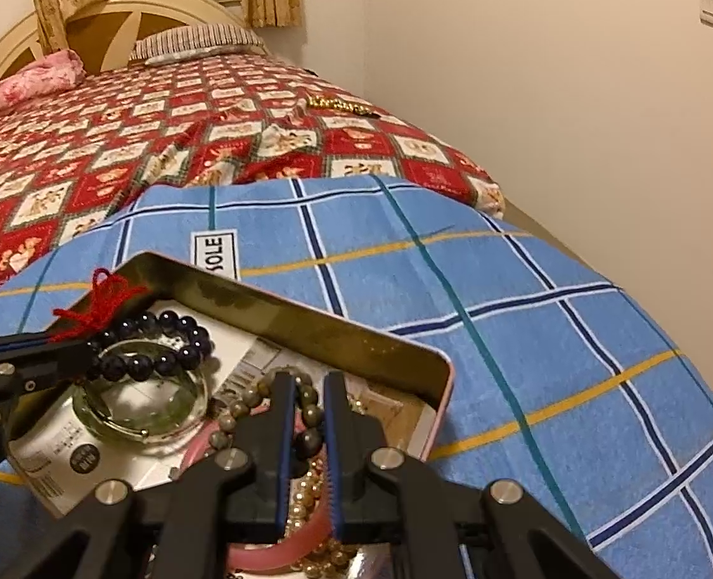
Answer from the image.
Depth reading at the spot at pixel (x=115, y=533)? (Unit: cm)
4.9

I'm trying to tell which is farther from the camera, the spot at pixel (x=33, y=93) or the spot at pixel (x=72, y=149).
spot at pixel (x=33, y=93)

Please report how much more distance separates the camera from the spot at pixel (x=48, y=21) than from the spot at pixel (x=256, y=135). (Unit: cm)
67.0

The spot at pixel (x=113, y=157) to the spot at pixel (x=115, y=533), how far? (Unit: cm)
53.7

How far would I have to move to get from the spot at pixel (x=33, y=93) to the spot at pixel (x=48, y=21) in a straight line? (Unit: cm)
53.5

